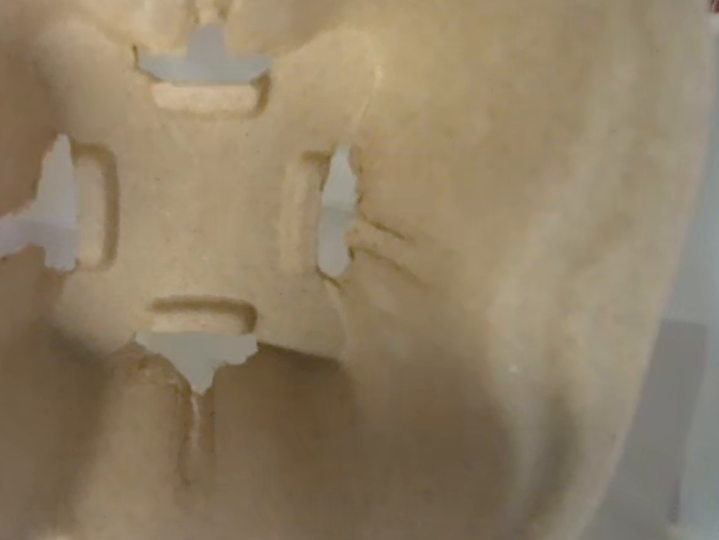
I want to know how far the beige moulded-pulp cup carrier located at column 203, row 202 is from the camera. Use a full sentence.
Answer:
In camera coordinates, the beige moulded-pulp cup carrier located at column 203, row 202 has a depth of 107mm.
I need to know if the spot at column 630, row 61 is closer than 30mm to the camera. Write 1 for yes and 0 for no.
Answer:
0
50mm: is the spot at column 423, row 35 farther than that from the camera? Write 1 for yes and 0 for no.
Answer:
1
Depth to the spot at column 669, row 25, please. Use a full sentence.
Answer:
Seen from the camera, the spot at column 669, row 25 lies at a depth of 72mm.
